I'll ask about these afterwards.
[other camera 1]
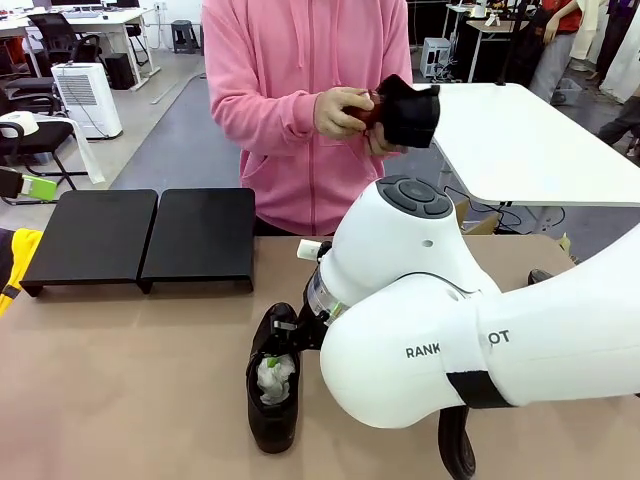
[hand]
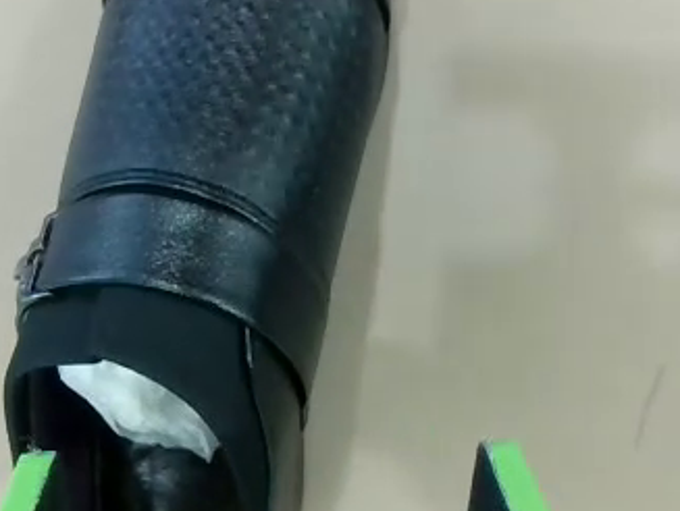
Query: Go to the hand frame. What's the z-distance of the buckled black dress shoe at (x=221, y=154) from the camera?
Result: About 0.167m
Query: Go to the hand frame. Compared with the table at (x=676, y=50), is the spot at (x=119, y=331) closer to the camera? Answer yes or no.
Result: Yes
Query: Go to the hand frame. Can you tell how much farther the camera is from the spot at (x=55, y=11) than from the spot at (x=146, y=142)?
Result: About 0.072m
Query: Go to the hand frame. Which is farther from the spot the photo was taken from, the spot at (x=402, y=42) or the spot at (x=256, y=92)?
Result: The spot at (x=402, y=42)
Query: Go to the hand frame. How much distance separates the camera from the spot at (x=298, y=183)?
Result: About 0.175m
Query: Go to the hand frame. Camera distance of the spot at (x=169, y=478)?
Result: About 0.168m
